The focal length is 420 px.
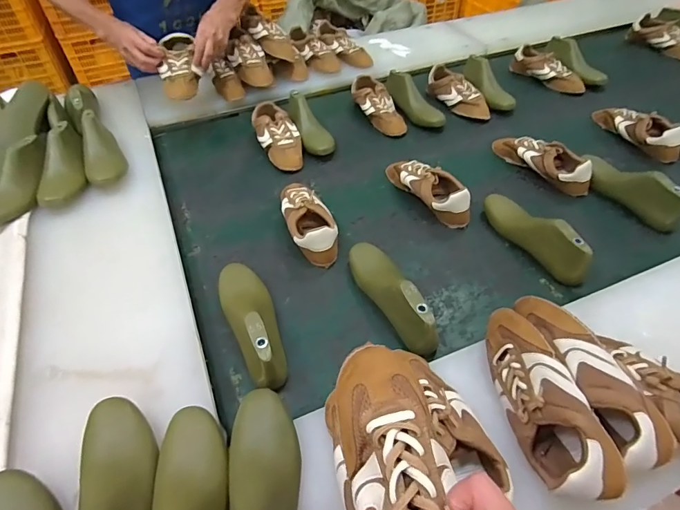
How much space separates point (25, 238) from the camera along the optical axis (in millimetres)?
744

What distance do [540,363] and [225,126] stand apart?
93.7cm

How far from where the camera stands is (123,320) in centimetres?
63.3

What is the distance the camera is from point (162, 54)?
0.959m

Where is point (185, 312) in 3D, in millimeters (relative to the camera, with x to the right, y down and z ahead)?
(-238, 89, 644)

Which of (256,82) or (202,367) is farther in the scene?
(256,82)

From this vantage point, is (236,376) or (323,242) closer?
(236,376)

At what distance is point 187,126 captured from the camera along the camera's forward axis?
1088 millimetres

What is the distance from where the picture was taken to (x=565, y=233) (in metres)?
0.679

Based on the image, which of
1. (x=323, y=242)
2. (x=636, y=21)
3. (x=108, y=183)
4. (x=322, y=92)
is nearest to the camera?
(x=323, y=242)

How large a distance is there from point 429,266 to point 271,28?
2.602 ft

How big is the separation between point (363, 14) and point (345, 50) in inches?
25.94

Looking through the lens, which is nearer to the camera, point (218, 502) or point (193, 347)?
point (218, 502)

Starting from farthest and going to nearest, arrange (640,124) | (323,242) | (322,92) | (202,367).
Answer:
(322,92)
(640,124)
(323,242)
(202,367)

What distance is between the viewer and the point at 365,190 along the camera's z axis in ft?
2.934

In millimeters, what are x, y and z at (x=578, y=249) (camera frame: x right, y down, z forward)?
(378, -9, 666)

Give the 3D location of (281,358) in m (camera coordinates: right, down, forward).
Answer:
(-0.084, 0.148, 0.602)

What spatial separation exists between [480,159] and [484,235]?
0.848 feet

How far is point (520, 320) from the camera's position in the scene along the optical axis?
524 mm

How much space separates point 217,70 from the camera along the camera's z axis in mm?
1098

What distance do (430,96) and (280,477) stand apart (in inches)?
40.54

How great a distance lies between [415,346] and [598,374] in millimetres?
229

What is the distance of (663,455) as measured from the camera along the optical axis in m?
0.433
